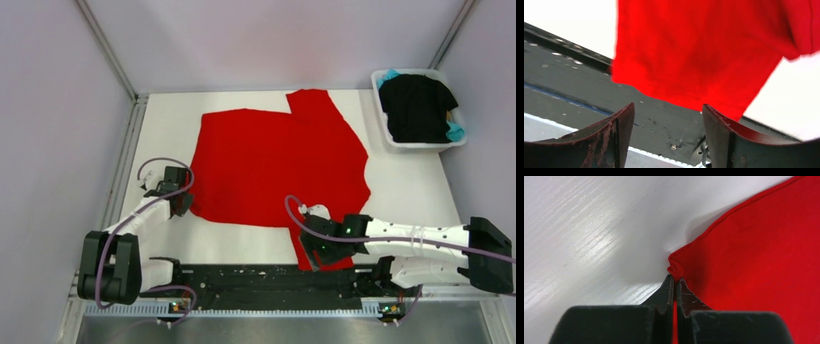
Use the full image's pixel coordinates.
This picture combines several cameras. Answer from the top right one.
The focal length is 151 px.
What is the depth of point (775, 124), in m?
0.202
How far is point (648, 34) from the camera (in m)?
0.145
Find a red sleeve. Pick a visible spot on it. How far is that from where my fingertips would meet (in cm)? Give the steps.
Where the fingertips would meet: pixel (668, 105), depth ≈ 14.9 cm
Red sleeve: pixel (699, 52), depth ≈ 15.1 cm
Forward = object depth − fingertip depth = 15.1 − 14.9 = 0.2 cm
Right of the fingertips ≈ 3.1 cm
Down from the fingertips ≈ -5.3 cm
Distance = √(forward² + right² + down²) = √(0.2² + 3.1² + (-5.3)²) = 6.1 cm
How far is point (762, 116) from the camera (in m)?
0.196
